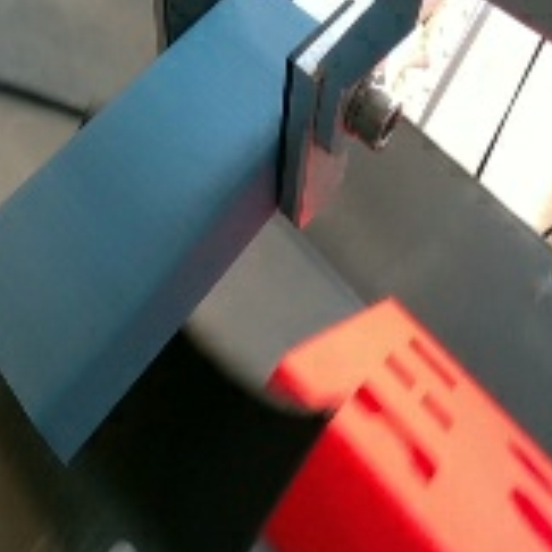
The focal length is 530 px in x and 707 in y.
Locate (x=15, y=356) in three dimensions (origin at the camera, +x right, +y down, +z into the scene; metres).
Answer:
(-0.048, 0.011, 0.095)

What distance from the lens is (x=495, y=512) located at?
26.0 centimetres

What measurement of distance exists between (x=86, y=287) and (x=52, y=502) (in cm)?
8.2

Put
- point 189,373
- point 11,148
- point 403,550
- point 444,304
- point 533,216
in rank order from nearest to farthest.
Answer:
point 189,373 < point 403,550 < point 11,148 < point 444,304 < point 533,216

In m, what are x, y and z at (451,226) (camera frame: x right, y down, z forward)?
(0.177, -0.039, 0.559)

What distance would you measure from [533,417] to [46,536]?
478mm

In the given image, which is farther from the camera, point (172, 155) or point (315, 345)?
point (315, 345)

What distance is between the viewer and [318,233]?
1.970 feet

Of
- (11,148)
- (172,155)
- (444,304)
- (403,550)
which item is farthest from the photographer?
(444,304)

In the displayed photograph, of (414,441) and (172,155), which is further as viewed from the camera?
(414,441)

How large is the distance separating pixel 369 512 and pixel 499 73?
0.550 metres

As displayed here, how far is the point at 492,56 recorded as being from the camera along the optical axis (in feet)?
2.122

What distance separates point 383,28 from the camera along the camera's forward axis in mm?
107

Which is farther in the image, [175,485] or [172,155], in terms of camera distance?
[175,485]

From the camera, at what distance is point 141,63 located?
1.566 feet

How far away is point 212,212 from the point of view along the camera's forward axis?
0.111m

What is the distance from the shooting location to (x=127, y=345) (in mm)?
104

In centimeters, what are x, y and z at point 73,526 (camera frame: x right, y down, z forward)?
(-6.1, 5.7, 15.8)

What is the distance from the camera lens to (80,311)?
0.099m

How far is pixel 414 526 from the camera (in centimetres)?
20.2

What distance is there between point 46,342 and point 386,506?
0.147 meters

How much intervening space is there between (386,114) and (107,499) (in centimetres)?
12.7

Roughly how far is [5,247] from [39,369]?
2.2 cm
